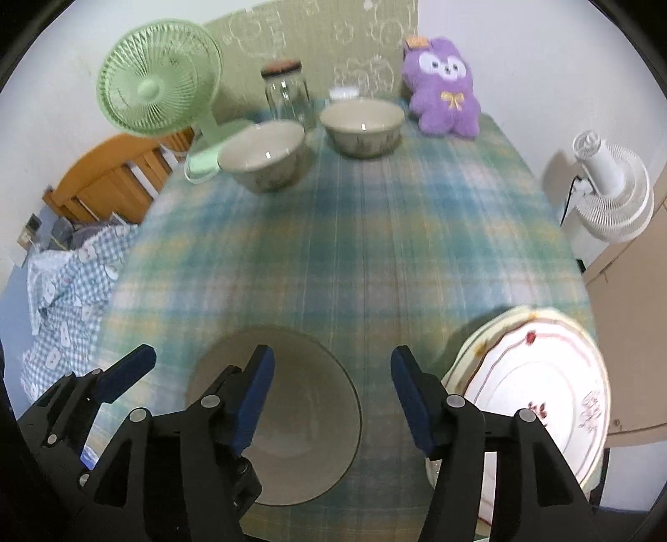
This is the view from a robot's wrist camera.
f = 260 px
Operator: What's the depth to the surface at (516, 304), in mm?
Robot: 225 mm
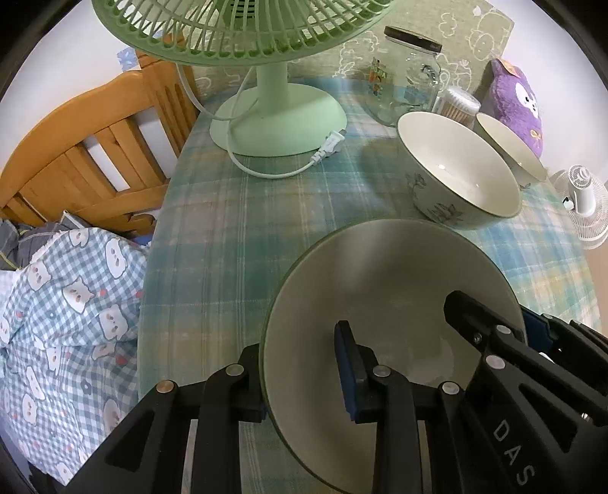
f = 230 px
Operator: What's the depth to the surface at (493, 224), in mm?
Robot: 132 mm
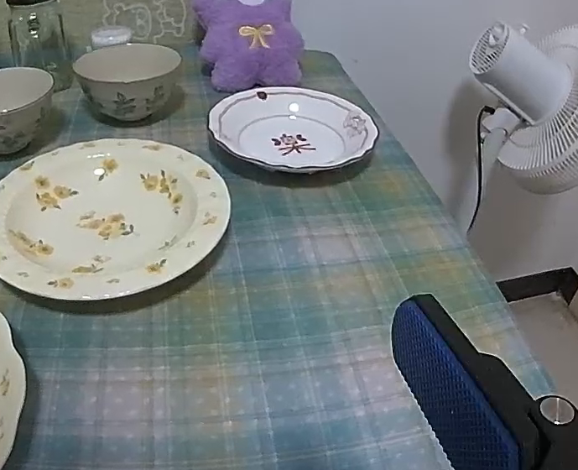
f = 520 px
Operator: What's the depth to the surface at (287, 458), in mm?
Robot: 283 mm
